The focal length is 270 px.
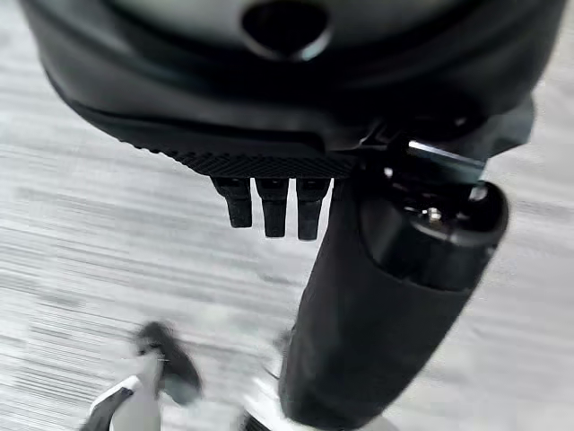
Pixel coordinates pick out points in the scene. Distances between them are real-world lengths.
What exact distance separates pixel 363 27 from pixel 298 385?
3.65 inches

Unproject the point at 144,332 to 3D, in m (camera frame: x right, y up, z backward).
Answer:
(-0.340, -0.233, -0.591)

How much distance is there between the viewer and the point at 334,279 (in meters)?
0.068

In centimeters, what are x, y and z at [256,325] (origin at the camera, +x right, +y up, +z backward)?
(-9.7, -21.8, -59.3)

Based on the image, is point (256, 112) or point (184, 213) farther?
point (184, 213)

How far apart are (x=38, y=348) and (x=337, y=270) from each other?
84.5 cm

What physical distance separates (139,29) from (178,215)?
1.937 feet

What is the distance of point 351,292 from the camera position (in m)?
0.065

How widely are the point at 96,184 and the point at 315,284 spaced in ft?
2.213

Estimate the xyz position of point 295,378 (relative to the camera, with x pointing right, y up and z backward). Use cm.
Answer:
(-0.2, -4.8, -8.6)

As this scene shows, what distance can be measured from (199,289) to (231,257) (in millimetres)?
99

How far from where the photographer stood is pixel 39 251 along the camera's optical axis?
23.08 inches

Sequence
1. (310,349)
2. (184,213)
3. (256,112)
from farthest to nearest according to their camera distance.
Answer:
(184,213)
(310,349)
(256,112)

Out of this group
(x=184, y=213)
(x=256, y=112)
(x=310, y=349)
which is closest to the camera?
(x=256, y=112)

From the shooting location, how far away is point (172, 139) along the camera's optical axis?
0.064 metres

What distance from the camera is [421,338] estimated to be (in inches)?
2.46

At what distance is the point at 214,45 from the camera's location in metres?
0.044

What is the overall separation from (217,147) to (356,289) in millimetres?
48

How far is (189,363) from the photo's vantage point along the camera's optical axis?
59.3 cm

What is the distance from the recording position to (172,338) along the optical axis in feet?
1.939

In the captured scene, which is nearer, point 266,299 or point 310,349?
point 310,349

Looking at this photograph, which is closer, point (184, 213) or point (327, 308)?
point (327, 308)

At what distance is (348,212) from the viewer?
63mm
